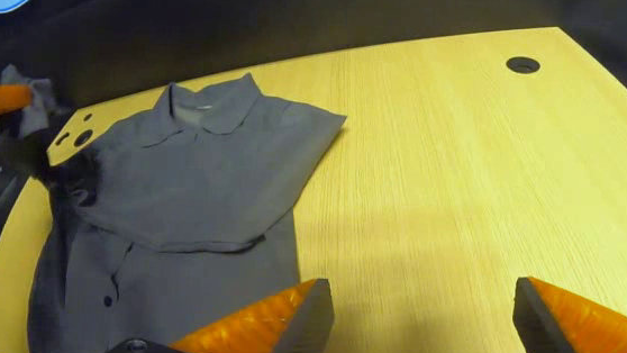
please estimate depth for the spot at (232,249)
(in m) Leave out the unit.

0.344

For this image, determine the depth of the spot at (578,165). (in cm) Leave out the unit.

31.4

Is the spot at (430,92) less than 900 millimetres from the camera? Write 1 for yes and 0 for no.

1

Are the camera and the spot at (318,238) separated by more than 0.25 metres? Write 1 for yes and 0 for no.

1

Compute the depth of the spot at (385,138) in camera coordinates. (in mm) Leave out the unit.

432

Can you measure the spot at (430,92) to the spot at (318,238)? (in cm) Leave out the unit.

28.2

